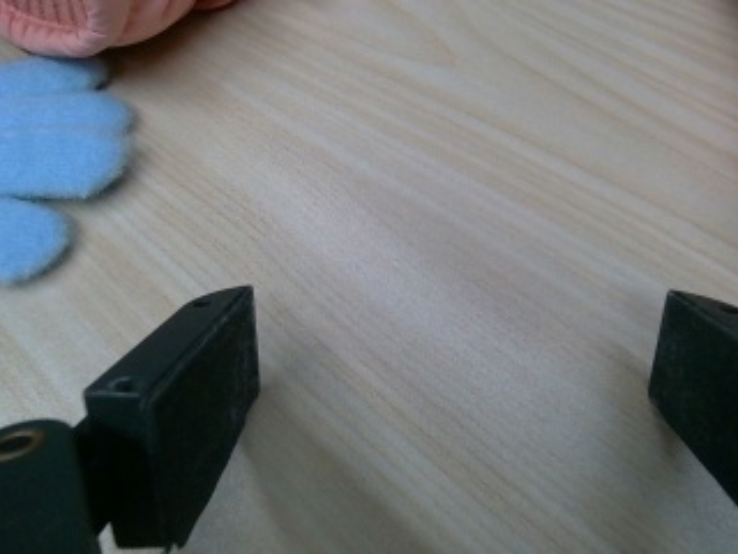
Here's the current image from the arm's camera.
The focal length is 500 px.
Comparing the point at (732, 379) with the point at (176, 243), the object at greater depth is the point at (176, 243).
Between the point at (14, 165) and the point at (423, 400), the one more in the foreground is the point at (423, 400).
The distance between the camera and the point at (697, 280) comes out to 10.9 cm.
Between the point at (582, 273) and the point at (713, 520), the lens is nearest to the point at (713, 520).
The estimated distance from the point at (14, 165) to the point at (423, 400) is 11.1 cm.
